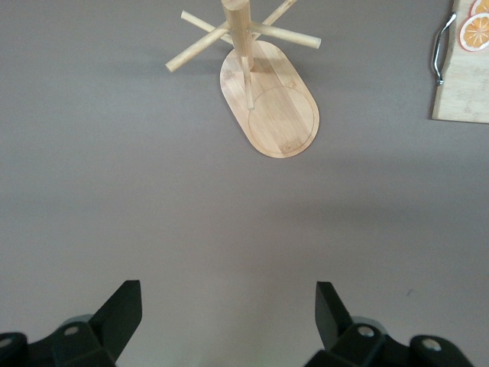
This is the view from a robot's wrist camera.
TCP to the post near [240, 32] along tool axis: 167 millimetres
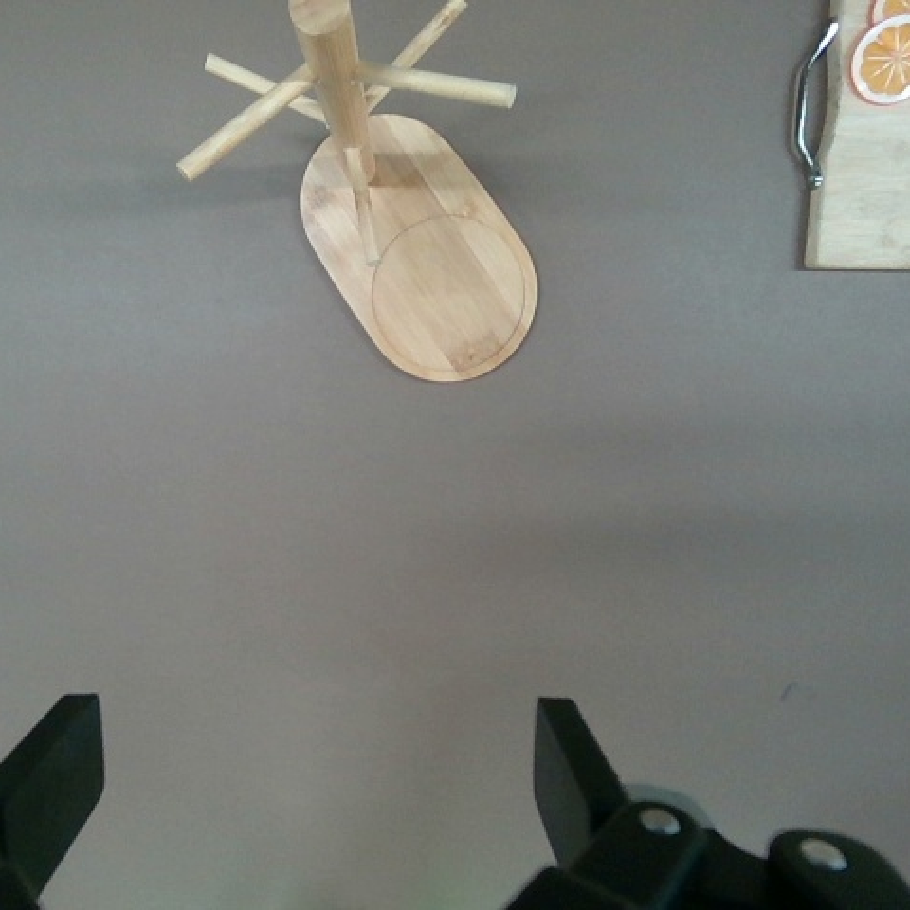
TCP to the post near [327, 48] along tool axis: 160 millimetres
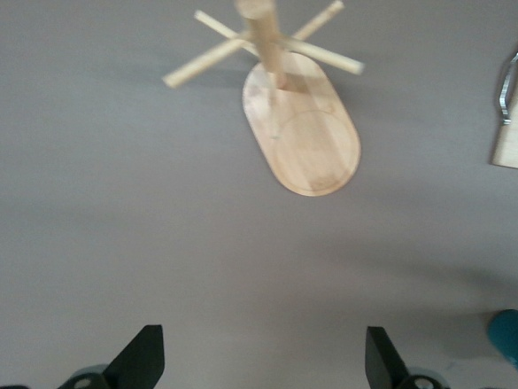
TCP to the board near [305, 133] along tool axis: 366 millimetres
